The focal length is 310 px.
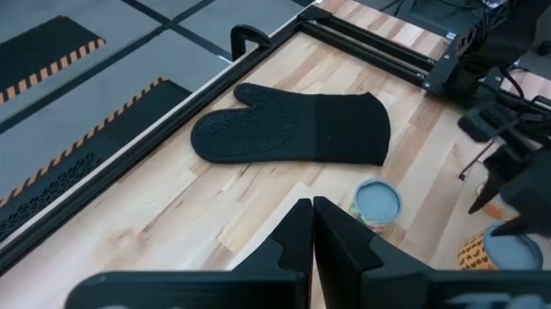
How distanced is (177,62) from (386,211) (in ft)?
6.225

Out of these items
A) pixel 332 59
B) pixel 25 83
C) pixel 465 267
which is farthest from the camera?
pixel 25 83

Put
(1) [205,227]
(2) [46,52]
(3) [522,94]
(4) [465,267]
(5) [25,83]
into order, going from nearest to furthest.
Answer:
(4) [465,267]
(1) [205,227]
(3) [522,94]
(5) [25,83]
(2) [46,52]

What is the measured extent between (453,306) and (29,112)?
223.2cm

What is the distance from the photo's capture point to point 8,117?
1.727 metres

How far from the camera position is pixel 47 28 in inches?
85.21

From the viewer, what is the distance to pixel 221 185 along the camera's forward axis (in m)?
0.486

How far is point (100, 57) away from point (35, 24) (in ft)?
2.170

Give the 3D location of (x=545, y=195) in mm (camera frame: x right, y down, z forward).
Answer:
(199, 30, 218)

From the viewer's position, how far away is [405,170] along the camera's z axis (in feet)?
1.644

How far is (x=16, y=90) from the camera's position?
182.3 cm

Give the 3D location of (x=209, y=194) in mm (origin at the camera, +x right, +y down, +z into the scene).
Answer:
(-102, 62, 477)

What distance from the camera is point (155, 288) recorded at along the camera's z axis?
35mm

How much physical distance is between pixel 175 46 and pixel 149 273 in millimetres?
2281

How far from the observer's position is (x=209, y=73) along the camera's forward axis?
76.50 inches

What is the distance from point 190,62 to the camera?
2.000 m

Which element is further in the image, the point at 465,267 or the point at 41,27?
the point at 41,27

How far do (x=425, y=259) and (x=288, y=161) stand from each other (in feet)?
0.819

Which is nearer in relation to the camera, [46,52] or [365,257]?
[365,257]

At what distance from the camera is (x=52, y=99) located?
71.02 inches

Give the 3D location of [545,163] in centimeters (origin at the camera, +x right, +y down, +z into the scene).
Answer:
(21.4, 0.7, 23.4)

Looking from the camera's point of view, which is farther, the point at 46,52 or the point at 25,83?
the point at 46,52

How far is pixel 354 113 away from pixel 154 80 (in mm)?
1663
